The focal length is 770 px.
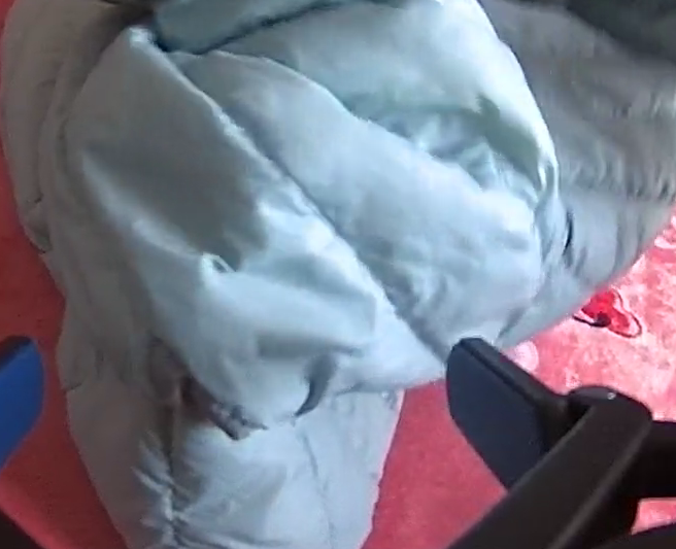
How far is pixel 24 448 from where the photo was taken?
9.39 inches

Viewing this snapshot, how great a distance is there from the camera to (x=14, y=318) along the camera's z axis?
0.271 metres

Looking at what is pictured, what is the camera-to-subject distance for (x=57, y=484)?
23.4cm

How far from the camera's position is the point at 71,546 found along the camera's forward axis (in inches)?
8.78

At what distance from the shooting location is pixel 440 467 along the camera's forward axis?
30.7 centimetres

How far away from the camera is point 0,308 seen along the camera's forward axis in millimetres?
271

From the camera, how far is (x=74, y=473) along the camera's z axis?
240 mm

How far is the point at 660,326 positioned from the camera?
0.441m
